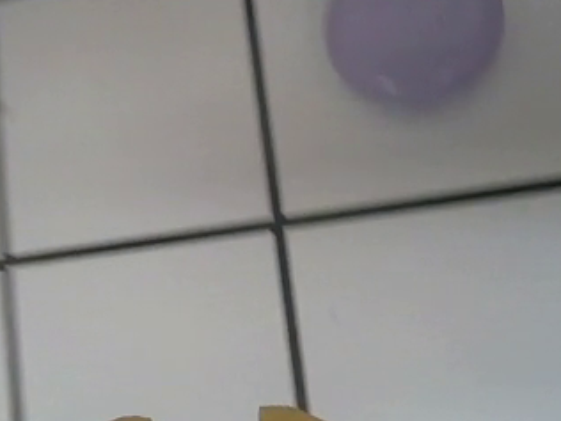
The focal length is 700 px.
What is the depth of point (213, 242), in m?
0.226
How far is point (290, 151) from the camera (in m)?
0.221
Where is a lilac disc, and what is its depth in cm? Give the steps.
Location: (416, 16)
Endpoints: (331, 0), (500, 42)
Size in pixels = √((500 − 331)² + (42 − 0)²) = 174 px
True size ≈ 4.9 cm
Depth = focal length × true size ÷ size in pixels = 700 × 4.9 ÷ 174 = 19.7 cm
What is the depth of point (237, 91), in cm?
22.8
